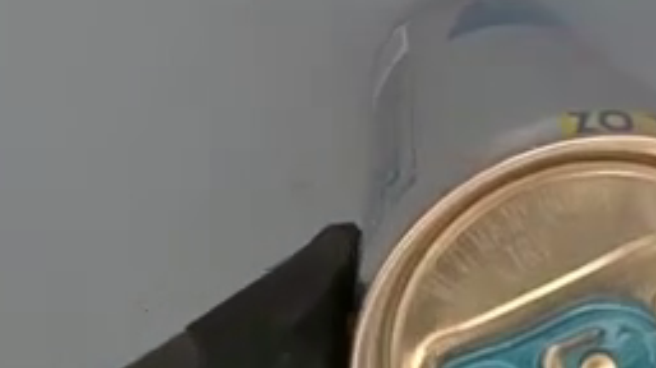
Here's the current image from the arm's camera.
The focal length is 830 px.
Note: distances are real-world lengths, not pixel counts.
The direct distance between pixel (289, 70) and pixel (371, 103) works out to 2.2 cm.
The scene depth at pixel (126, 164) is 21.8 cm.
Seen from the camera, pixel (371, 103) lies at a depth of 21.3 cm.
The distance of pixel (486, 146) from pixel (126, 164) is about 14.7 cm.
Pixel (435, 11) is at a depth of 20.1 cm.
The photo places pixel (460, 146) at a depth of 9.1 cm.
